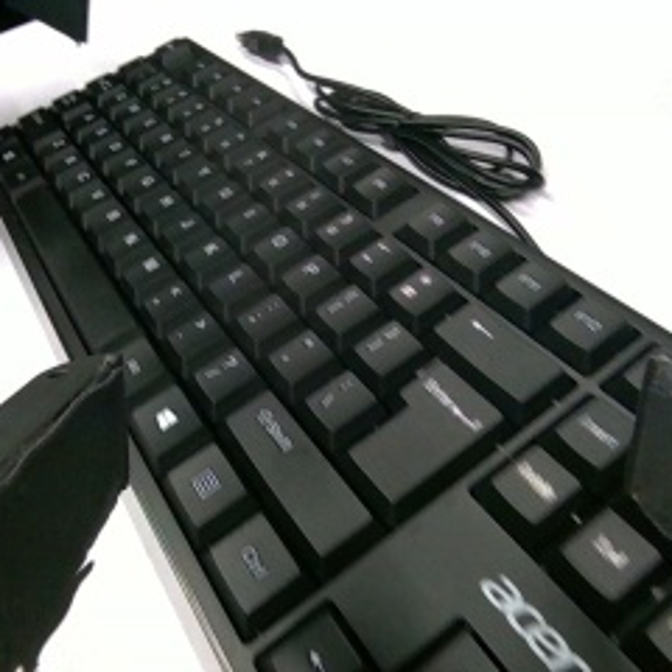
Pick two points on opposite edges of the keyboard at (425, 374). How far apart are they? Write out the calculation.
Real size: about 12.9 cm
Endpoints: (147, 511), (599, 289)
Size in the image = sqrt((599 - 147)^2 + (511 - 289)^2) = 504 px
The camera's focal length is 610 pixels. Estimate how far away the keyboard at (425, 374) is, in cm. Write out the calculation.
Distance from the camera = focal length * real size / size in the image = 610 * 12.9 / 504 = 15.6 cm
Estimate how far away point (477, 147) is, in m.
0.237
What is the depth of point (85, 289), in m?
0.205
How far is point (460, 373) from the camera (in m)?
0.153
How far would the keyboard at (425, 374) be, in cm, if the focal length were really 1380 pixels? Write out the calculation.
Distance from the camera = focal length * real size / size in the image = 1380 * 12.9 / 504 = 35.3 cm
